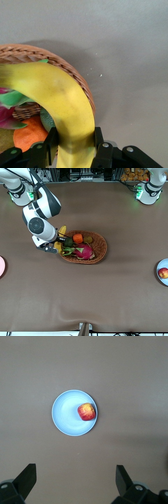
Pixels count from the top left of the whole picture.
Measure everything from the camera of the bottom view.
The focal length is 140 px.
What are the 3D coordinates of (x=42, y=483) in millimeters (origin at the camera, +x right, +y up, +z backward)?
(-208, -316, -668)

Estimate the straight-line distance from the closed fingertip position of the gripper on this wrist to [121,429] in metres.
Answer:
0.467

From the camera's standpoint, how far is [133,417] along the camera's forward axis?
586mm

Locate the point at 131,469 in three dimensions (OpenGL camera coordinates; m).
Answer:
(0.213, -0.222, -0.607)

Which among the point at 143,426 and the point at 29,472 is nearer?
the point at 29,472

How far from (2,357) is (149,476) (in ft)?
2.855

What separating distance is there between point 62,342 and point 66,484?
658 millimetres

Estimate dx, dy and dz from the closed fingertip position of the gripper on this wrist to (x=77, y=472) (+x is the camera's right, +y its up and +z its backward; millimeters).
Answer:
(-21, -184, -476)

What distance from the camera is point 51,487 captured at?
2.178ft

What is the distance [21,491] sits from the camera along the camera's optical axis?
117mm

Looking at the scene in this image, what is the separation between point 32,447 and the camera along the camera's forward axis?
2.157ft

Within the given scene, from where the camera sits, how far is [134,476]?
60.7 cm

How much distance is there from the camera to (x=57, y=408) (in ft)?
2.000

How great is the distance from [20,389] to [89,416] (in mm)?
363

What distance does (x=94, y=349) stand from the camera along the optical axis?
58.1 cm

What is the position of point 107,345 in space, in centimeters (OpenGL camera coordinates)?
(9.8, 31.5, -57.3)

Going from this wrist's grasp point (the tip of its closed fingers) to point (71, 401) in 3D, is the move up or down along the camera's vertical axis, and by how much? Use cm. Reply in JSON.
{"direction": "up", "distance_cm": 14.6}

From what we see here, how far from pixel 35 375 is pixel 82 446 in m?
0.396

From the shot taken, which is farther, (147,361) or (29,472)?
(147,361)

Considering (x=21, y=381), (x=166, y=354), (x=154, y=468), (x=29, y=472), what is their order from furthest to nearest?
(x=21, y=381) → (x=154, y=468) → (x=166, y=354) → (x=29, y=472)

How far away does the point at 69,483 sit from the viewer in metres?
0.650

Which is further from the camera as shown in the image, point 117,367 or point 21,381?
point 21,381

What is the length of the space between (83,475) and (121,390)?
1.406 ft

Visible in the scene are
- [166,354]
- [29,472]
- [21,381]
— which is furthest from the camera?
[21,381]

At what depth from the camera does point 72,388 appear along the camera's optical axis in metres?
0.607

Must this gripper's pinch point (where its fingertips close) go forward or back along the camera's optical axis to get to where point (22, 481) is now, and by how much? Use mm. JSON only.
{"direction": "back", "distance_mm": 46}

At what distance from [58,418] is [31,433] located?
0.158 m
